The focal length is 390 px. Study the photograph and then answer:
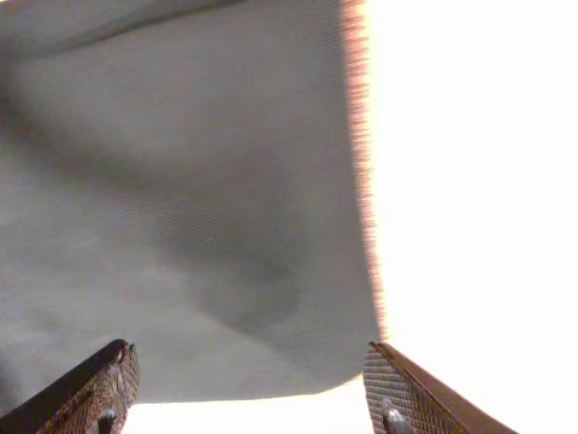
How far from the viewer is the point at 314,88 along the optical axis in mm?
130

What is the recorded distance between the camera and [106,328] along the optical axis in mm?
167

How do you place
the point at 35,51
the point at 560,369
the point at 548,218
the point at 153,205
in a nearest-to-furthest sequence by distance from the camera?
1. the point at 35,51
2. the point at 153,205
3. the point at 548,218
4. the point at 560,369

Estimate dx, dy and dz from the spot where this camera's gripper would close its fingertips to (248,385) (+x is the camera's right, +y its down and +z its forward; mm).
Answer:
(-11, 49, 98)

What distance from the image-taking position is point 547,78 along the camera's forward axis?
0.450 ft

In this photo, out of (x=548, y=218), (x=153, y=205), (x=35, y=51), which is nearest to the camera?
(x=35, y=51)

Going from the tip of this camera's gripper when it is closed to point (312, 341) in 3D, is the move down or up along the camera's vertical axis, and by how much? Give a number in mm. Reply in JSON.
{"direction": "down", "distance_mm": 23}

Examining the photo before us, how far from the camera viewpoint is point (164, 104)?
0.13 m

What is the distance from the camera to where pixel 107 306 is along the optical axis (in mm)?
162

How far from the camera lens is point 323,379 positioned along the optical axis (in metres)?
0.20

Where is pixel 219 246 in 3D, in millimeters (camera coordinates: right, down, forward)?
(-28, 12, 154)

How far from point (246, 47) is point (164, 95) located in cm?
3.1

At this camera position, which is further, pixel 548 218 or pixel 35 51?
pixel 548 218

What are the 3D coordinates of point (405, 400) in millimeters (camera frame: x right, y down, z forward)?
(22, 35, 77)

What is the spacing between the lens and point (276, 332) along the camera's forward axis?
178 mm

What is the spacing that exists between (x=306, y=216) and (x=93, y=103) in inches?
3.36

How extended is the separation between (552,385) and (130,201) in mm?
228

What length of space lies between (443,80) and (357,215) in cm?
5.5

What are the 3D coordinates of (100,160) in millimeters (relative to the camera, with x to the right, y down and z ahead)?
(-67, -20, 132)

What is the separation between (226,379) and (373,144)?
0.428 feet

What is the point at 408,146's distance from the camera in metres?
0.14

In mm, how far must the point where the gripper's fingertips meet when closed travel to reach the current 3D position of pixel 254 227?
65

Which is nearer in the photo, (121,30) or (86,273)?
(121,30)

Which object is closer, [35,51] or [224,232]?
[35,51]

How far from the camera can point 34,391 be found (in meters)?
0.18

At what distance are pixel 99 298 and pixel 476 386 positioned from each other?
0.19 meters

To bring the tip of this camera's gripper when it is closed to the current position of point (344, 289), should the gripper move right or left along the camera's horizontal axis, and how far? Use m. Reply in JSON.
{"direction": "right", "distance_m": 0.033}
